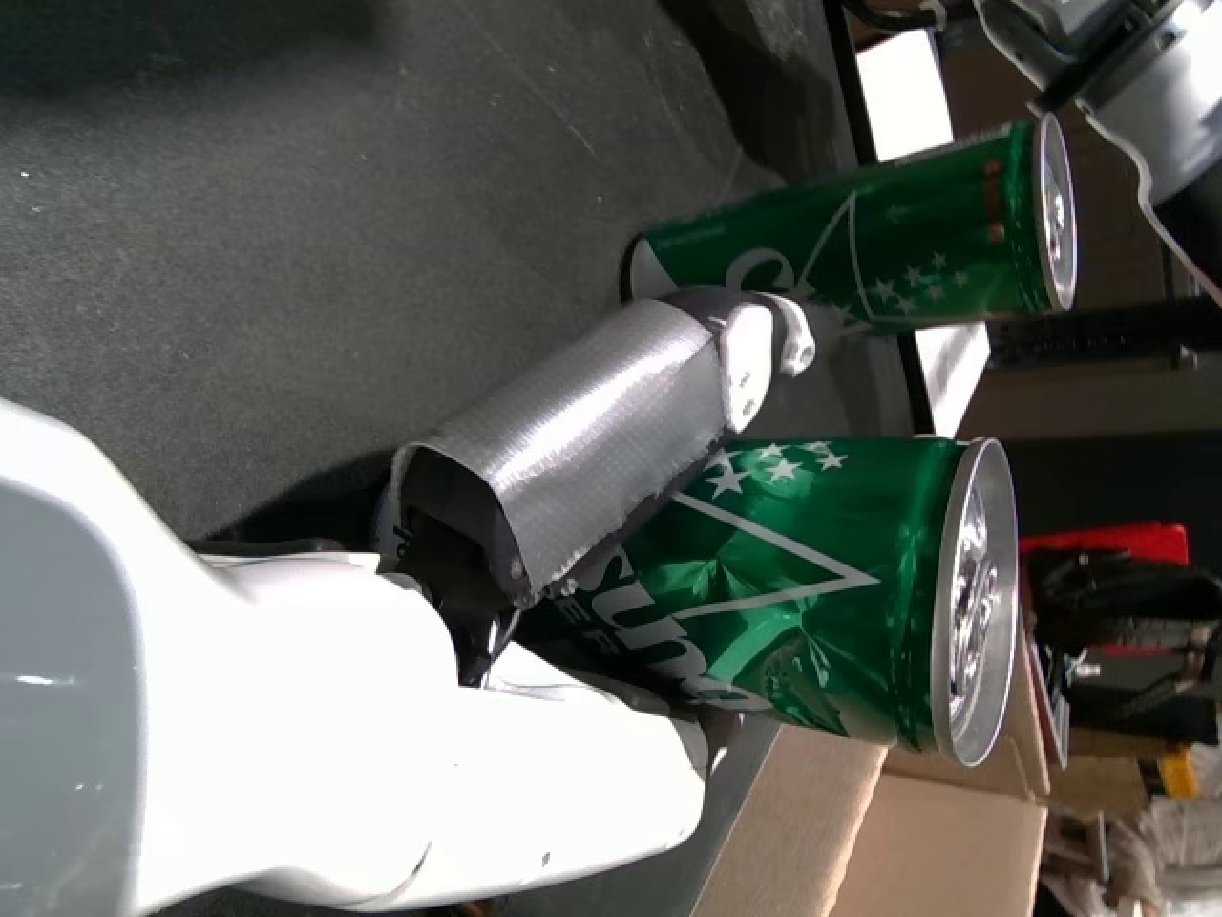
1. What's the distance from my viewpoint to the green can at pixel (961,230)?
19.2 centimeters.
2. how wide the green can at pixel (961,230) is?
4.4 centimeters.
3. how long is the green can at pixel (961,230)
13.1 centimeters.
